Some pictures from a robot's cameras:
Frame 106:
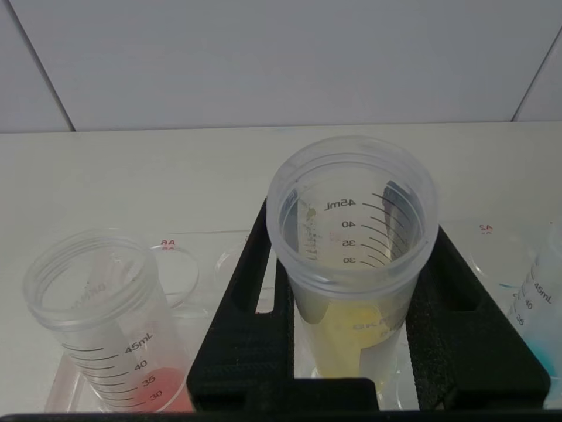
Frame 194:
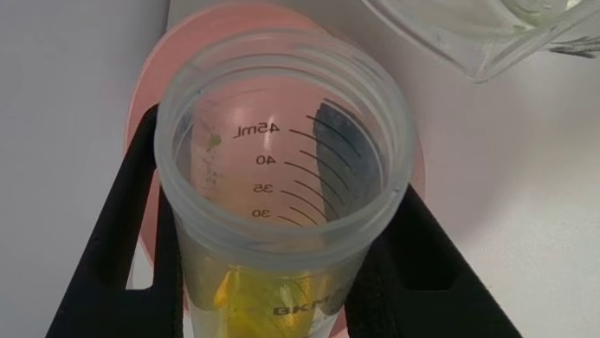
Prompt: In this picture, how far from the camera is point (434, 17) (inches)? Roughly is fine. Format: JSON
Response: {"answer_in": 10}

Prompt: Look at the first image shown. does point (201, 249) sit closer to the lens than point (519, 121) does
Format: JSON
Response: {"answer": true}

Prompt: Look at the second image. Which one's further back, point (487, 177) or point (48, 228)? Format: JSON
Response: {"answer": "point (48, 228)"}

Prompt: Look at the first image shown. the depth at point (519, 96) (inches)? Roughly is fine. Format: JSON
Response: {"answer_in": 12}

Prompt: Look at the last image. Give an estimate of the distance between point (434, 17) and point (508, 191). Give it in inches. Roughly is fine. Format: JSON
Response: {"answer_in": 3}

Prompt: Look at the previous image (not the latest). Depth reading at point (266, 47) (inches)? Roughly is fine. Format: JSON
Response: {"answer_in": 11}

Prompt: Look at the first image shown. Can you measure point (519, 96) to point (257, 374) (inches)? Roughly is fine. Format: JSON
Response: {"answer_in": 14}

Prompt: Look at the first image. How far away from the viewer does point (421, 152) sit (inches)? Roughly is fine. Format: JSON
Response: {"answer_in": 12}

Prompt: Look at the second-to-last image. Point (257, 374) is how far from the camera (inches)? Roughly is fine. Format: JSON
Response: {"answer_in": 3}

